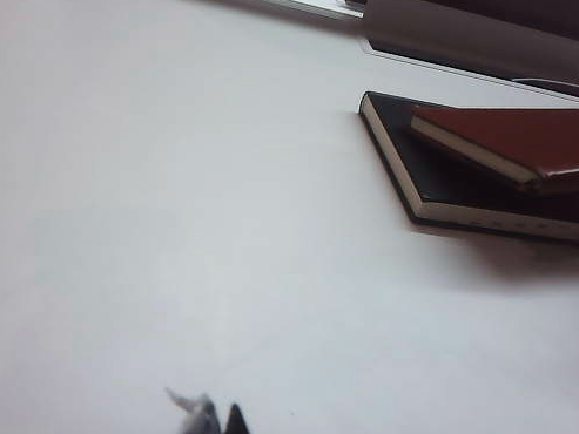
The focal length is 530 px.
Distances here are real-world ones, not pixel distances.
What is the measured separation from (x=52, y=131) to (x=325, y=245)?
0.20 meters

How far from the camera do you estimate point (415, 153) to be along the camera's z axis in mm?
437

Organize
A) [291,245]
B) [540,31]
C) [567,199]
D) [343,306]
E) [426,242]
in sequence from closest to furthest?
1. [343,306]
2. [291,245]
3. [426,242]
4. [567,199]
5. [540,31]

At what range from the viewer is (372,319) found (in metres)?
0.31

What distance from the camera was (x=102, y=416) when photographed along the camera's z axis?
219 millimetres

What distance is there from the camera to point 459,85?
0.68m

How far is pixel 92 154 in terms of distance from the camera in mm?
356

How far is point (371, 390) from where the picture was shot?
0.27 m

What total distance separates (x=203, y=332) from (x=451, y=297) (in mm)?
164

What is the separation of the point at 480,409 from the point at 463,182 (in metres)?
0.19

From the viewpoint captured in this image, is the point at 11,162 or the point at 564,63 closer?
the point at 11,162

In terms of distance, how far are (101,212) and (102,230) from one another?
16 millimetres

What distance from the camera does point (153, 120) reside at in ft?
1.35

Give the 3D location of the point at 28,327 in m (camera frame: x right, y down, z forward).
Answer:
(-0.119, 0.051, 0.242)

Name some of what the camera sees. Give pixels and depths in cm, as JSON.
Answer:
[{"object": "black book", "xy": [437, 187], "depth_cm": 40.1}, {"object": "red book", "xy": [543, 138], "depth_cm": 41.8}]

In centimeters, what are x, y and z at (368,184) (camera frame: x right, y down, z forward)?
(6.2, -2.6, 42.4)

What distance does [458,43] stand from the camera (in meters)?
0.80
